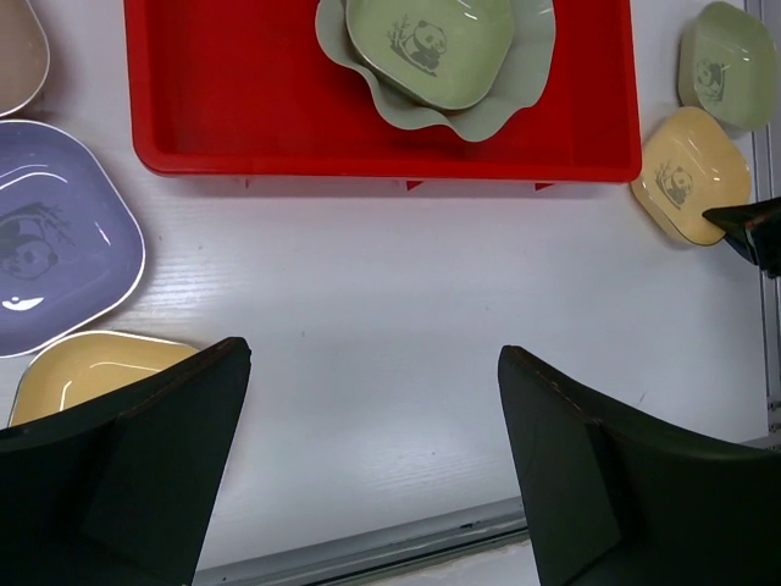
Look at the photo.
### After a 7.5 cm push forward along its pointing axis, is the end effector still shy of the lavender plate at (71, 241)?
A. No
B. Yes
B.

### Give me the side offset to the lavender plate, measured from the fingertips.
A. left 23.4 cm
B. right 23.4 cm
A.

